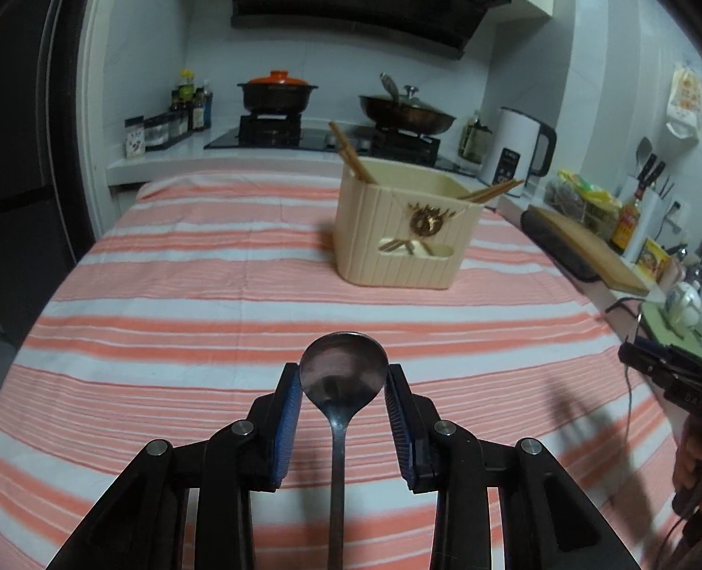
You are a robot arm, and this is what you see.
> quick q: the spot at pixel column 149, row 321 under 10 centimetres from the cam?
no
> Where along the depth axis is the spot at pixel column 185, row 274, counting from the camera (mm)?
I'd say 312 millimetres.
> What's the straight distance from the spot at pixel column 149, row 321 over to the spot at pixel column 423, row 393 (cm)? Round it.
Around 28 centimetres.
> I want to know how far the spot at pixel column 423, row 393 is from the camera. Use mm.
It's 242 millimetres away.
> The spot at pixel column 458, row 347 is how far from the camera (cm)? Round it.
About 29 centimetres from the camera.
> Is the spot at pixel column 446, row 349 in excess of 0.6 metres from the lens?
no
